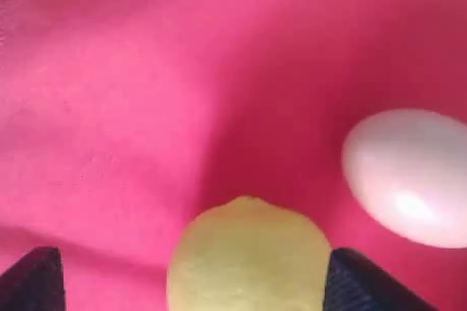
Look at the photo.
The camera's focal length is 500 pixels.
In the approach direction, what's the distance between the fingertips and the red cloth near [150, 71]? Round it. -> 8 centimeters
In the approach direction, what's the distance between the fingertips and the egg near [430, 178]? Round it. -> 4 centimeters
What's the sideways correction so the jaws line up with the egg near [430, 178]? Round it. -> 7 centimeters right
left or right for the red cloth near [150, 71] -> Left
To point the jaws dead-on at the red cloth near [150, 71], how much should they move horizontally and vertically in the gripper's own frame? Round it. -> 2 centimeters left, 3 centimeters up
